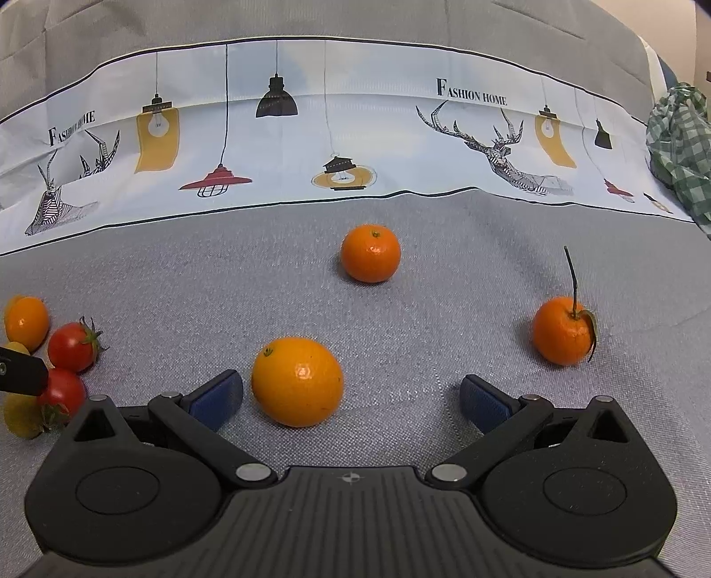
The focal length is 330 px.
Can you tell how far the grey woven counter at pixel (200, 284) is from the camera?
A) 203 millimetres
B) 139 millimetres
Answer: A) 203 millimetres
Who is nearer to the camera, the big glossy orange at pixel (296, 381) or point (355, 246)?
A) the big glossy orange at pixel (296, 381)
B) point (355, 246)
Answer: A) the big glossy orange at pixel (296, 381)
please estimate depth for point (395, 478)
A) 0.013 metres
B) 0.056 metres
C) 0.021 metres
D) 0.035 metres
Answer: B) 0.056 metres
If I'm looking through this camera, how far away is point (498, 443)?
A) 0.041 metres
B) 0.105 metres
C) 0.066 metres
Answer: C) 0.066 metres
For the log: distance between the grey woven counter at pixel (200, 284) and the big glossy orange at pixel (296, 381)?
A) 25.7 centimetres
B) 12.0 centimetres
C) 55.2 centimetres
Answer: B) 12.0 centimetres
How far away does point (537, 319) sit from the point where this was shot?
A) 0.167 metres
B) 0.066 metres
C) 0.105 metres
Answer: A) 0.167 metres
